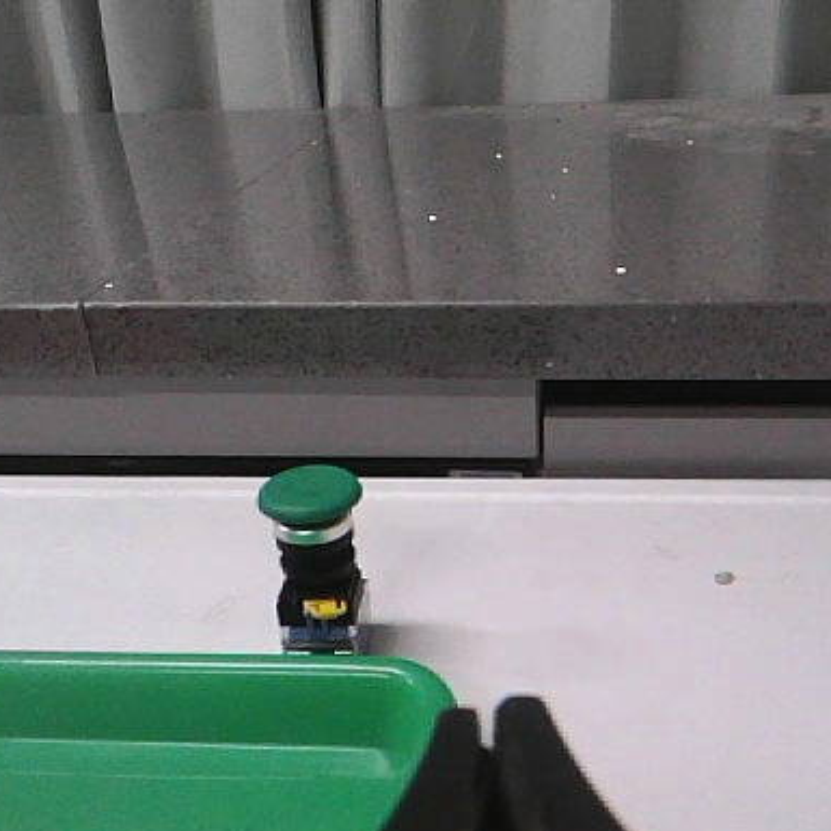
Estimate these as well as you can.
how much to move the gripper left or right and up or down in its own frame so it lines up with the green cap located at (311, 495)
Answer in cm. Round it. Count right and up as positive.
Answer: (-7, -7)
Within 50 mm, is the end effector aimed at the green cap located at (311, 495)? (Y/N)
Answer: N.
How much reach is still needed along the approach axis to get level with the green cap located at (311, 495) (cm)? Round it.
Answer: 27
